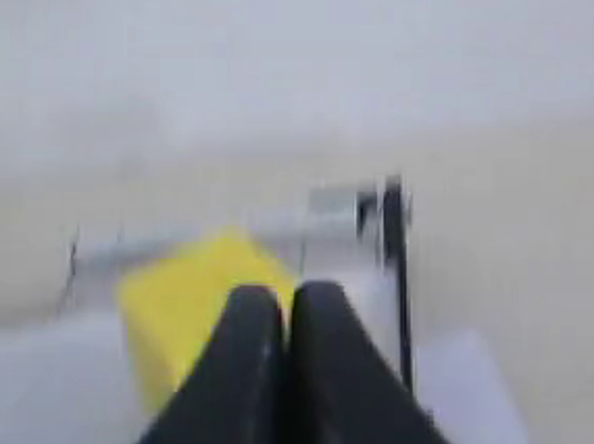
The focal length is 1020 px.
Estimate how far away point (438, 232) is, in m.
0.618
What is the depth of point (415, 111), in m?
0.706
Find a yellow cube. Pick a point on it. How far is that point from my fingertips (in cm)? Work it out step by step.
Where the fingertips would meet: pixel (285, 355), depth ≈ 12.0 cm
Yellow cube: pixel (171, 301), depth ≈ 43.5 cm
Ahead = object depth - fingertip depth = 43.5 - 12.0 = 31.5 cm
Right of the fingertips ≈ -5.0 cm
Down from the fingertips ≈ 6.1 cm
Total distance = √(ahead² + right² + down²) = √(31.5² + (-5.0)² + 6.1²) = 32.5 cm
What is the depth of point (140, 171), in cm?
75.1
